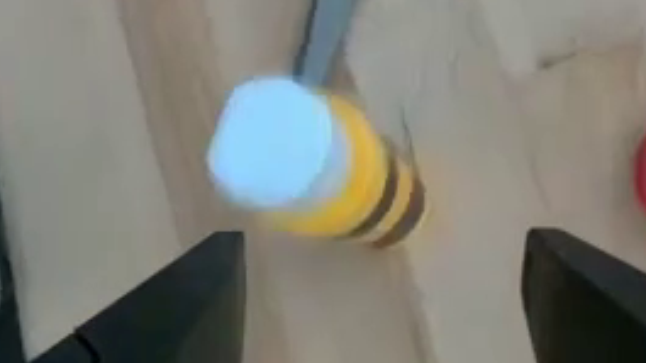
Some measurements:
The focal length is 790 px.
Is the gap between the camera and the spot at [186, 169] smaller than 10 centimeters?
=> nope
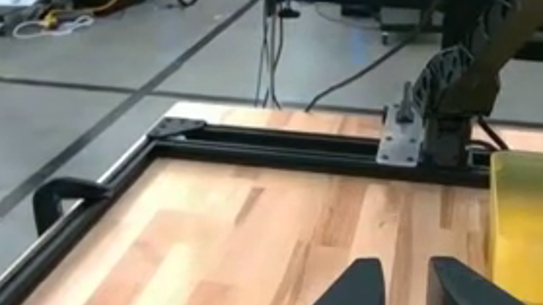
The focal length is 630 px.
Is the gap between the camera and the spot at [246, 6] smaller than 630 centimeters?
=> yep
